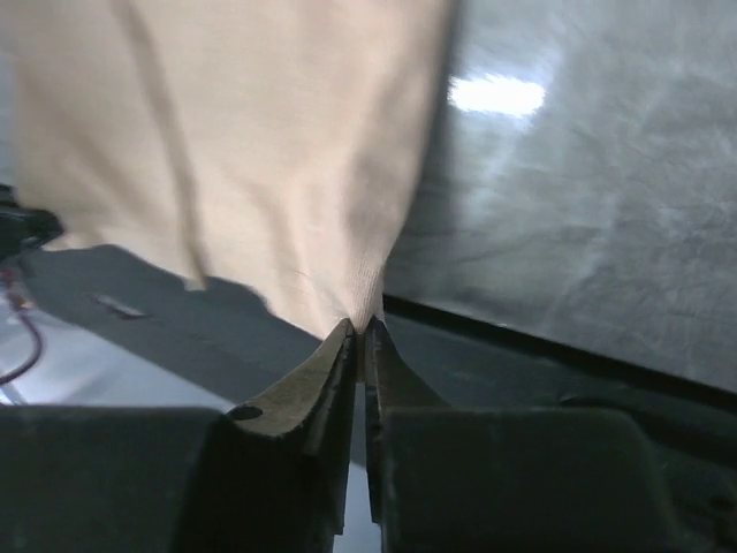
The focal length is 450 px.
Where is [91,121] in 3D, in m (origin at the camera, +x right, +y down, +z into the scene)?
(-0.133, -0.071, 0.208)

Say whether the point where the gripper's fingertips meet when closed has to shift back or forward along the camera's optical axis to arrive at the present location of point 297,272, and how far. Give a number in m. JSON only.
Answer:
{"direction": "forward", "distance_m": 0.034}

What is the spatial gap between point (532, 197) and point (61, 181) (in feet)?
0.74

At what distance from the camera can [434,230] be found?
14.9cm

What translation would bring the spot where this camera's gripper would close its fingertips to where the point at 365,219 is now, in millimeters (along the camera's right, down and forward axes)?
(1, -36, 0)

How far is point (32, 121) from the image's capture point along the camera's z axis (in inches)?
8.57

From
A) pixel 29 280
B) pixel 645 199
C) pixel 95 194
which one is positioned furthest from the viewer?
pixel 29 280

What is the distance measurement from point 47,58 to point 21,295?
303mm

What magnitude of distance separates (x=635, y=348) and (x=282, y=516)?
0.12 m

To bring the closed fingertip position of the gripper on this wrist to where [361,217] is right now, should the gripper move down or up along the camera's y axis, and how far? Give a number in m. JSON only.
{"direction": "up", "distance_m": 0.037}

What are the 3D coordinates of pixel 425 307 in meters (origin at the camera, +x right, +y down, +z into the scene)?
(0.018, 0.012, 0.169)

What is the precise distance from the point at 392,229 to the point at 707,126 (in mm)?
88

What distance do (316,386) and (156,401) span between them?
1.137 feet

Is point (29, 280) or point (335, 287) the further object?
point (29, 280)

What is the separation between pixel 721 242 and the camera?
0.353ft

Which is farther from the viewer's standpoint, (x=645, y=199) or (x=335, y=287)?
(x=335, y=287)

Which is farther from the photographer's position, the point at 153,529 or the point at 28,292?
the point at 28,292

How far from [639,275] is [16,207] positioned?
0.27 metres

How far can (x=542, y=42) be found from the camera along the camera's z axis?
4.12 inches

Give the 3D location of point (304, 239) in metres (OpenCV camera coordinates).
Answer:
(-0.028, -0.013, 0.171)

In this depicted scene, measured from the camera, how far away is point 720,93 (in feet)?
0.31

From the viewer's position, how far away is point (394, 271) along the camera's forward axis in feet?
0.55

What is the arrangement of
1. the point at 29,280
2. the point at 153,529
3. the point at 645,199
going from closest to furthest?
the point at 153,529 < the point at 645,199 < the point at 29,280

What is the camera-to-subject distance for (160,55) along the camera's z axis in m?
0.17

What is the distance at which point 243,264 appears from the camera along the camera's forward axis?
202mm

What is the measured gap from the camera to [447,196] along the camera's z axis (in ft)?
0.46

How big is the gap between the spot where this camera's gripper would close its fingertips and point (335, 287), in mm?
21
